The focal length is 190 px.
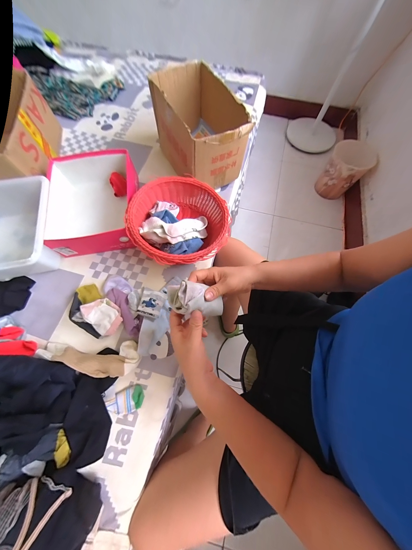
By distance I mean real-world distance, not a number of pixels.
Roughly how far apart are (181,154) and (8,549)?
2.880 feet

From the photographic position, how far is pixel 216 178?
0.625 meters

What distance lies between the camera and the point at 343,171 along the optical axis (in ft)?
3.447

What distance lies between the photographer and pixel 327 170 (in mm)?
1127

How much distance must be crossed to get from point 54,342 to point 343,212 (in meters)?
1.566

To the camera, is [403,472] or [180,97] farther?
[180,97]

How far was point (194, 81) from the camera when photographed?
62.2 centimetres

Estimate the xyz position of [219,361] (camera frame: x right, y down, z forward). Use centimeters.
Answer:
(6.3, 40.4, 89.2)

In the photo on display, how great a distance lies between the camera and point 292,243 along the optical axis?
4.157 feet

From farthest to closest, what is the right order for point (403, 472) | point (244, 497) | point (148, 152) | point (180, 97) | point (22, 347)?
1. point (148, 152)
2. point (180, 97)
3. point (22, 347)
4. point (244, 497)
5. point (403, 472)

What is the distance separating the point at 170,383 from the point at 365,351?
16.51 inches

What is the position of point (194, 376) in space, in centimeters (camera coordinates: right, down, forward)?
(-1.9, 16.4, 30.8)

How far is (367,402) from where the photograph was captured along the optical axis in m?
0.208

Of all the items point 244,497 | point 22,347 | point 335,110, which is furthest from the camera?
point 335,110

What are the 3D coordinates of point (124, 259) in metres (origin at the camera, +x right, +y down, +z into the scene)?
(-0.252, -0.047, 0.587)

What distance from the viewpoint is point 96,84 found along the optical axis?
0.889 m

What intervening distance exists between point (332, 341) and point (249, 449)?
0.715ft

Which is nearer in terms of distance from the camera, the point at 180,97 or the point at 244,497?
the point at 244,497

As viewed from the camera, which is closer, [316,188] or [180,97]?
[180,97]

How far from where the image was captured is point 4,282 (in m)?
0.559

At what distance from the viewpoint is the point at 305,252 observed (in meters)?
1.296

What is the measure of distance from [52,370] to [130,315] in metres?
0.191

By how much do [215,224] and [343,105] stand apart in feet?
5.111
